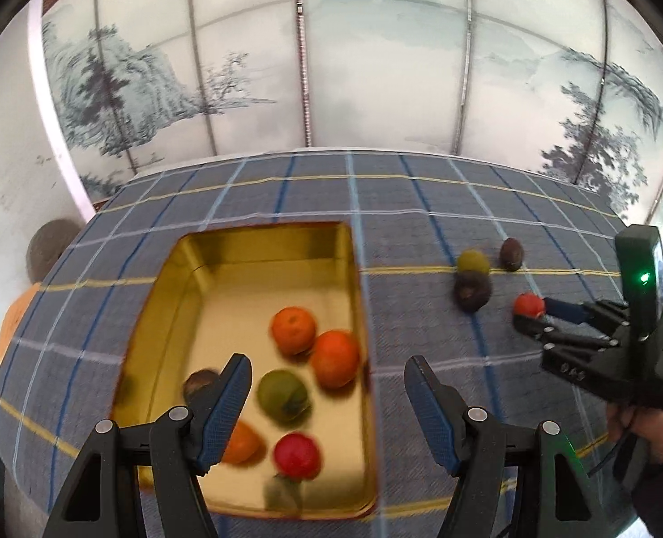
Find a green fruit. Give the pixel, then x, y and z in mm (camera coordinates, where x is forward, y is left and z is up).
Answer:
(283, 395), at (159, 30, -80)

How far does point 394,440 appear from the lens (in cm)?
16.0

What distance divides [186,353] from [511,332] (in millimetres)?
301

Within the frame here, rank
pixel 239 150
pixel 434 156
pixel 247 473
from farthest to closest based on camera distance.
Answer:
1. pixel 239 150
2. pixel 434 156
3. pixel 247 473

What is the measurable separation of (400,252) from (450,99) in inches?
28.15

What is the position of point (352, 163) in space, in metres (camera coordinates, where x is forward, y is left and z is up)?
(0.472, -0.038, 0.192)

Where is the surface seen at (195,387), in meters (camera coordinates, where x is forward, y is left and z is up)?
(0.161, 0.094, -0.081)

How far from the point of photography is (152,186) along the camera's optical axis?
0.47m

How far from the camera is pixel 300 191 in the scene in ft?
1.31

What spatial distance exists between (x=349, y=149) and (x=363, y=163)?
0.08 metres

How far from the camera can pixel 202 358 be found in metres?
0.21

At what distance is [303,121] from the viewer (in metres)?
0.80

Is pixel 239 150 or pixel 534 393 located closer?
pixel 534 393

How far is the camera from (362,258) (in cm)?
29.1

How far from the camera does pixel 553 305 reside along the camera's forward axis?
20.7 cm

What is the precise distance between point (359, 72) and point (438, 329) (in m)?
0.77

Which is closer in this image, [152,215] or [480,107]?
[152,215]

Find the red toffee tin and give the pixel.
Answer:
(352, 270)

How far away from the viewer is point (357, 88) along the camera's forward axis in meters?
0.70
